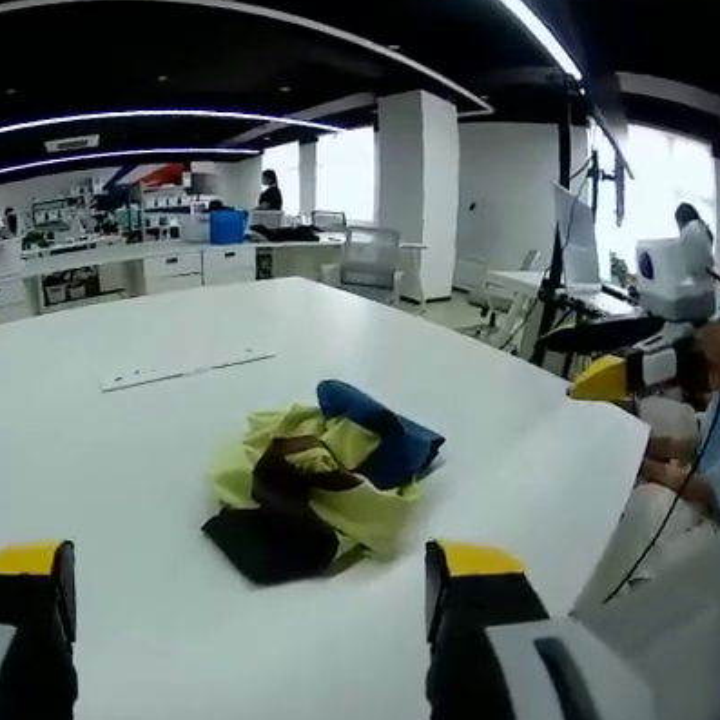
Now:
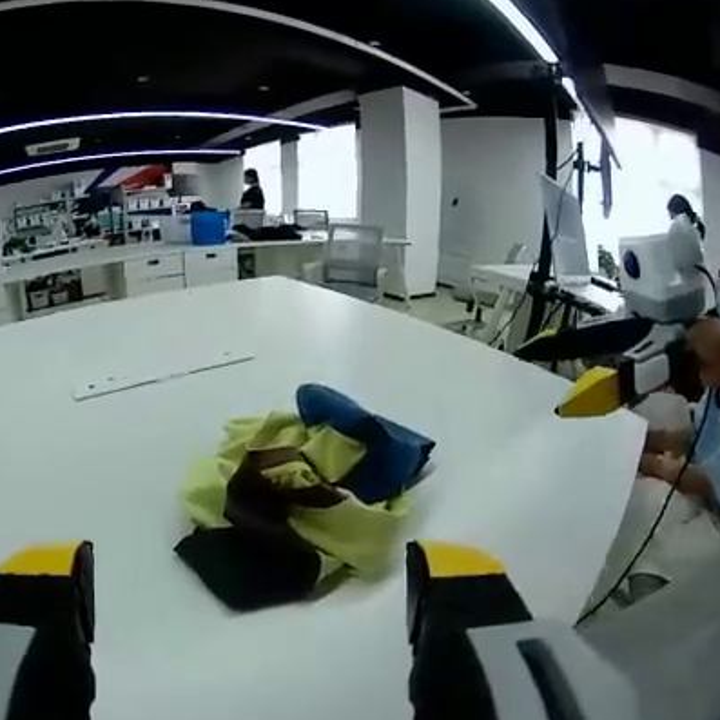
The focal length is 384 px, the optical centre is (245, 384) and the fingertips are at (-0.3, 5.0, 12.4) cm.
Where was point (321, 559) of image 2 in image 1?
[339, 539]
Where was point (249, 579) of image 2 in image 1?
[271, 556]
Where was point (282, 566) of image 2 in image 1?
[302, 545]
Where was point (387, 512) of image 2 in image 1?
[398, 497]
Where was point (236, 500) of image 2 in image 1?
[263, 483]
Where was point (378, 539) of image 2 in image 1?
[389, 521]
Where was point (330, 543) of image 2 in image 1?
[346, 523]
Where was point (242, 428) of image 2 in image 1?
[265, 420]
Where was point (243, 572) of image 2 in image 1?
[266, 549]
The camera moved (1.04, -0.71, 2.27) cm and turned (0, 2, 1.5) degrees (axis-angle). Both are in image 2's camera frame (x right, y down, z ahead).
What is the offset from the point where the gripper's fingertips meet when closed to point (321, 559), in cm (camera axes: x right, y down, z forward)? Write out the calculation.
In image 1: (339, 539)
Lens distortion: too large to triangulate
Estimated depth ~ 23.8 cm
Right of the camera ~ 5.2 cm
Down from the camera ~ 12.0 cm
From the fingertips = (right, down, depth) - fingertips = (5.2, 12.0, 23.8) - (-0.3, 5.0, 12.4) = (5.5, 7.0, 11.4) cm
Would the fingertips close on that exact spot? no
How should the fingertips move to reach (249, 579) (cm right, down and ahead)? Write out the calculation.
In image 1: (271, 556)
Lens distortion: too large to triangulate
Estimated depth ~ 23.7 cm
Right of the camera ~ 0.3 cm
Down from the camera ~ 13.3 cm
From the fingertips = (right, down, depth) - fingertips = (0.3, 13.3, 23.7) - (-0.3, 5.0, 12.4) = (0.6, 8.3, 11.3) cm
Would the fingertips close on that exact spot? no
